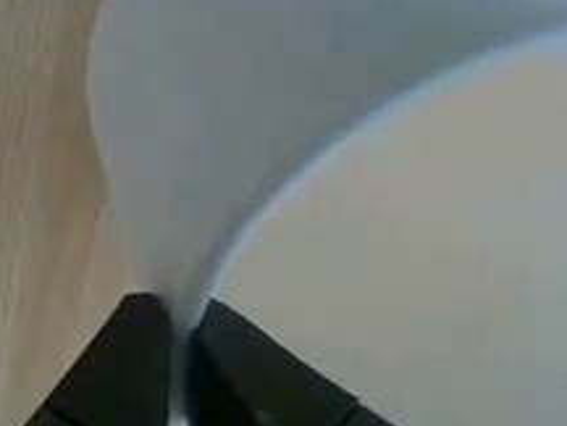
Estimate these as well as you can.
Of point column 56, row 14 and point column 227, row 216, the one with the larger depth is point column 56, row 14.
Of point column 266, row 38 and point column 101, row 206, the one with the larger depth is point column 101, row 206.
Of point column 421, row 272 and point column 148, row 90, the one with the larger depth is point column 421, row 272.
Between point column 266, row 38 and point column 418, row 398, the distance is 7.1 cm.
